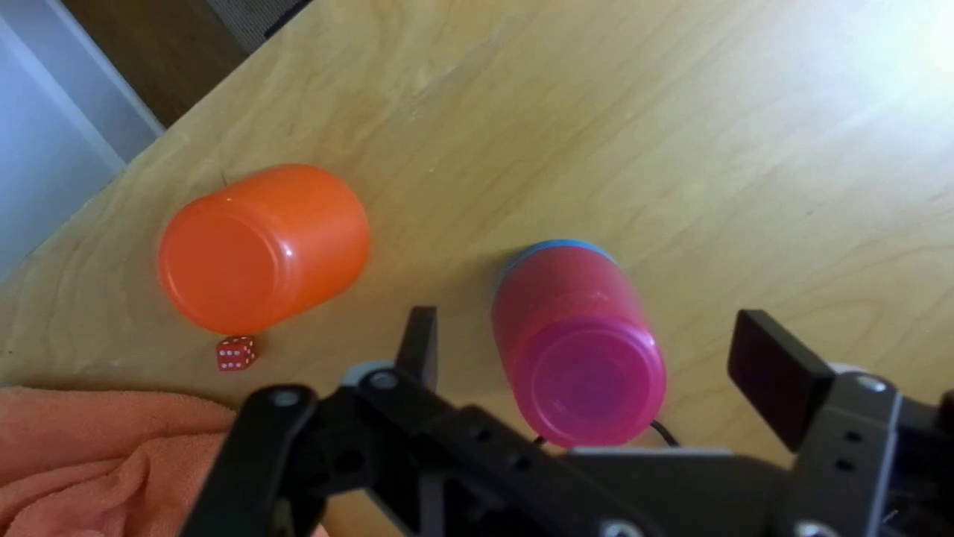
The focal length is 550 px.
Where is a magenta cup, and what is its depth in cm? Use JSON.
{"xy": [581, 356], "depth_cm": 19.7}
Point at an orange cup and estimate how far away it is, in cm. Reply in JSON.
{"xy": [263, 248], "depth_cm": 21.1}
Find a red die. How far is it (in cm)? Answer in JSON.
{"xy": [236, 347], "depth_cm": 30.0}
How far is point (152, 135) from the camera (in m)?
1.05
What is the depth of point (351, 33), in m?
0.27
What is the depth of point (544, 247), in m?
0.29
